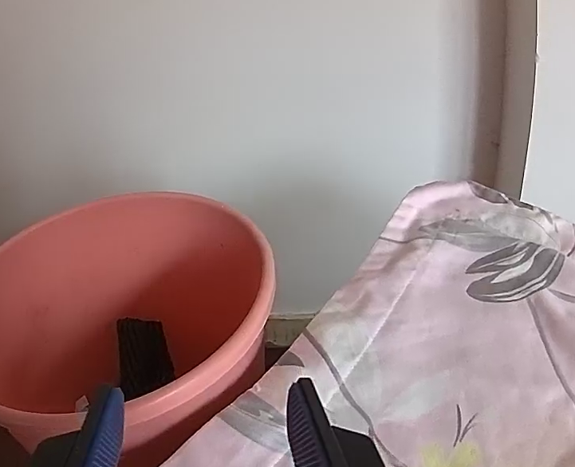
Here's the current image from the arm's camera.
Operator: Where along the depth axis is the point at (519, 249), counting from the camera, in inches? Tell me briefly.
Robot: The camera depth at the point at (519, 249) is 13.1 inches.
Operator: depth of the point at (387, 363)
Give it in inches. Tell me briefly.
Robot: The point at (387, 363) sits 10.5 inches from the camera.
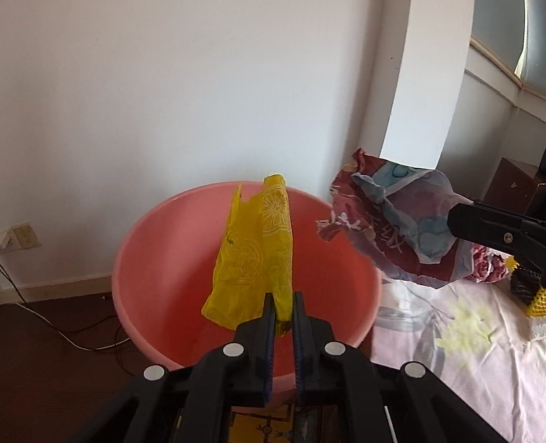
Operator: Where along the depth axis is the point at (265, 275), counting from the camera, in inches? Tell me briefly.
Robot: The camera depth at the point at (265, 275) is 5.2 inches.
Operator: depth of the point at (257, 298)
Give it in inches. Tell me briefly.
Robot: The point at (257, 298) sits 5.0 inches from the camera.
